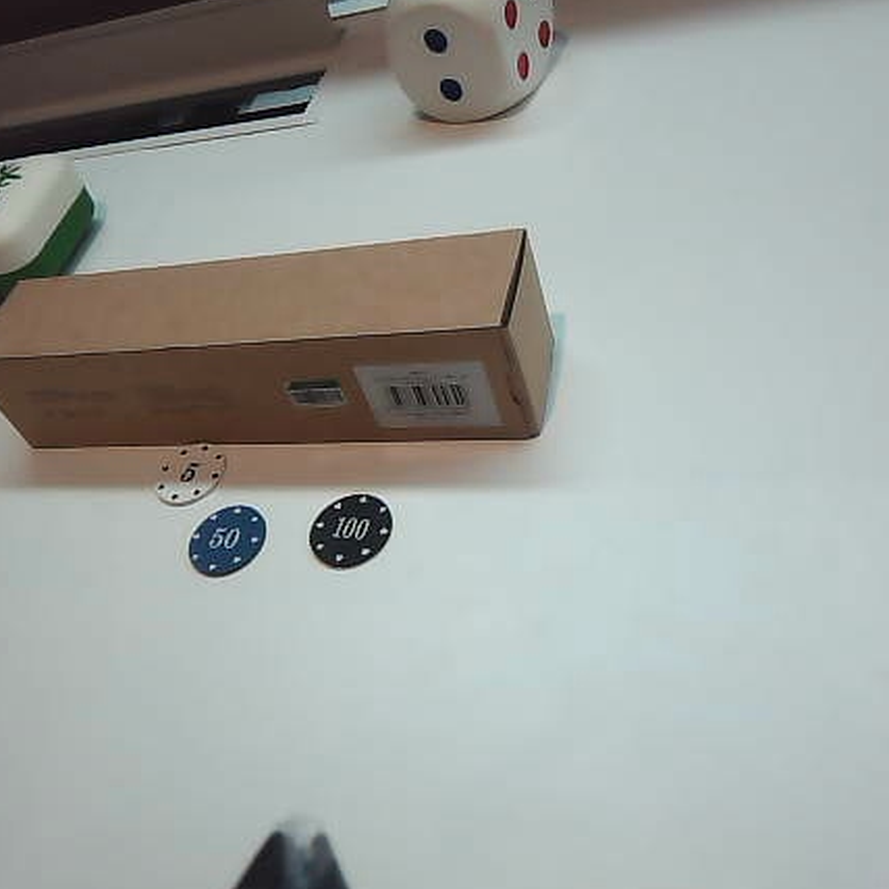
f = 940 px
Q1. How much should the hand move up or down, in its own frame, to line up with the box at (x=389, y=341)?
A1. 8.1 centimeters down.

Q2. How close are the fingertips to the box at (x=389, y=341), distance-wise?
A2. ~31.6 centimeters.

